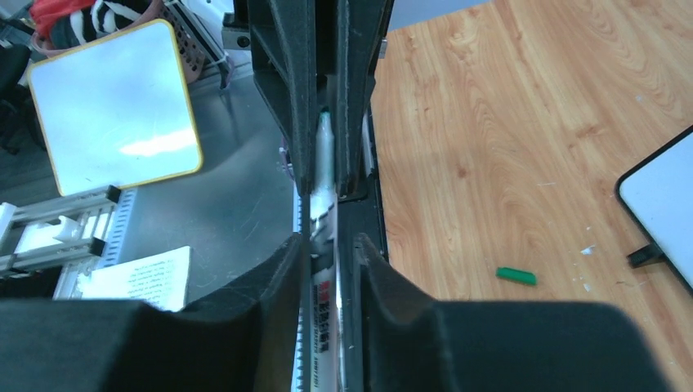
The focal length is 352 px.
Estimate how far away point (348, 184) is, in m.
0.121
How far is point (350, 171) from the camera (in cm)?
11.9
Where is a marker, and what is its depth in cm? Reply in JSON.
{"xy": [323, 303], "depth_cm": 13.1}
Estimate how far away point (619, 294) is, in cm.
36.4
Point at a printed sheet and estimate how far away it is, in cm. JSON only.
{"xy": [140, 277], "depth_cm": 56.5}
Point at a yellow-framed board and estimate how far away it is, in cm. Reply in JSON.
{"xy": [114, 107], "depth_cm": 65.7}
